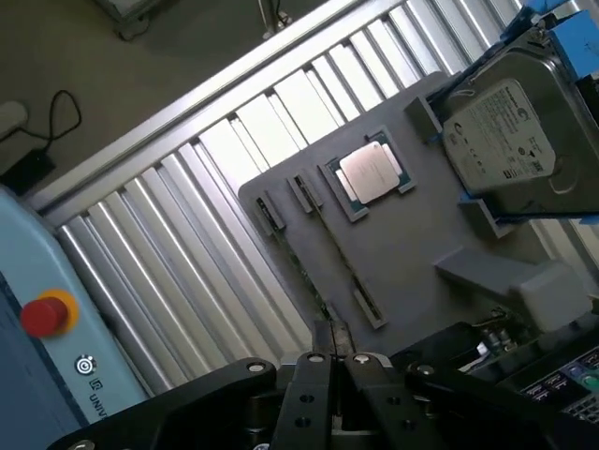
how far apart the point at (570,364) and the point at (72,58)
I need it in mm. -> Best guess: 1463mm.
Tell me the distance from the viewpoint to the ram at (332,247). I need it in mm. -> Roughly 321mm.
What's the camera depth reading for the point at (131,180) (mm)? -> About 334mm.
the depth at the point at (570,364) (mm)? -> Looks like 306mm.
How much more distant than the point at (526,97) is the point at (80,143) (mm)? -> The point at (80,143) sits 1000mm further back.
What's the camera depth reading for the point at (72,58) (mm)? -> I'd estimate 1182mm.
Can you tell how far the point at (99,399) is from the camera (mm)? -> About 296mm from the camera.
